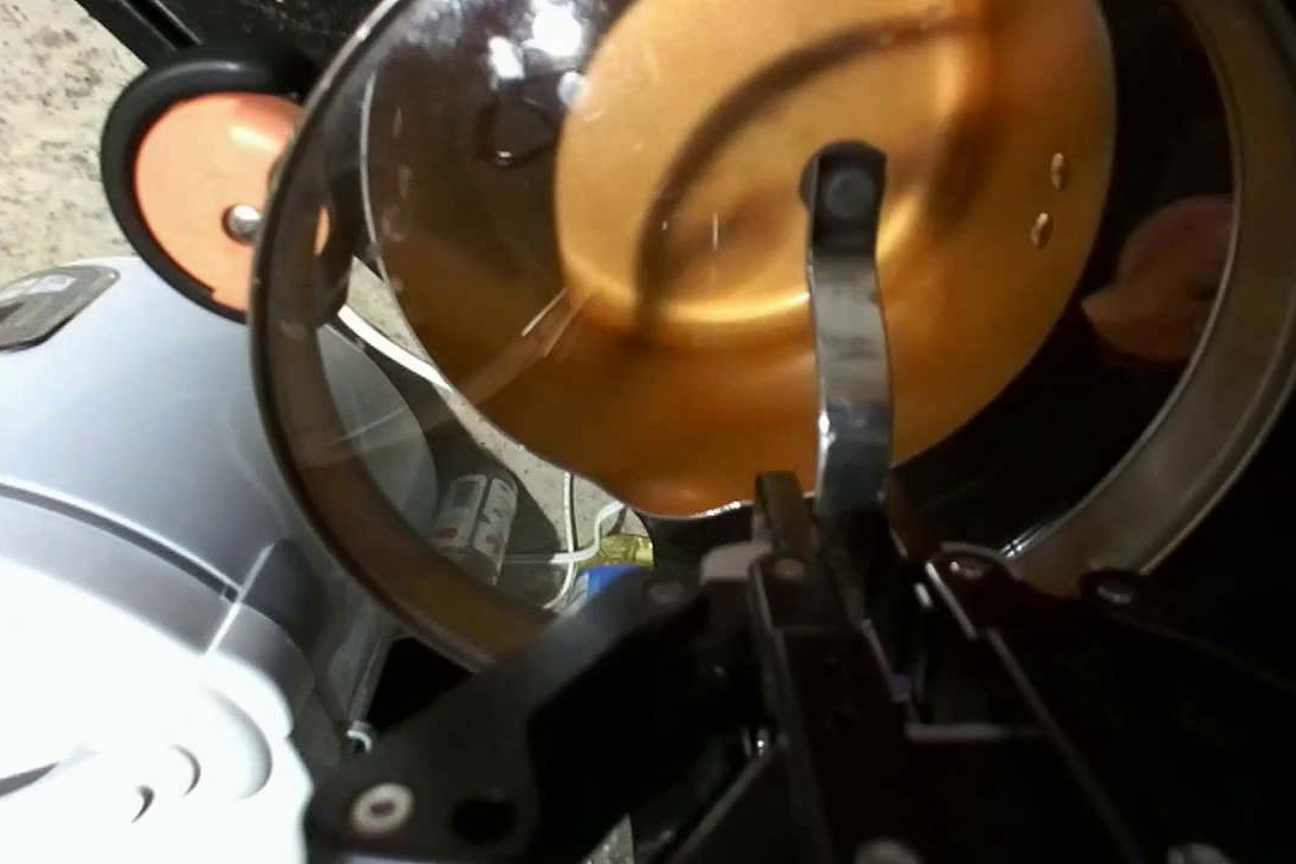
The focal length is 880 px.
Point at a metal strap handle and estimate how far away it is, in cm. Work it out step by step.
Location: (851, 360)
Endpoints: (813, 332), (884, 330)
Span in pixels = √((884 − 813)² + (332 − 330)²) = 71 px
Real span ≈ 1.2 cm
Distance = focal length × real span ÷ span in pixels = 880 × 1.2 ÷ 71 = 14.9 cm
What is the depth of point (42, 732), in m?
0.330
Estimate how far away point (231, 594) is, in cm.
33.8
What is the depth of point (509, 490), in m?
0.561
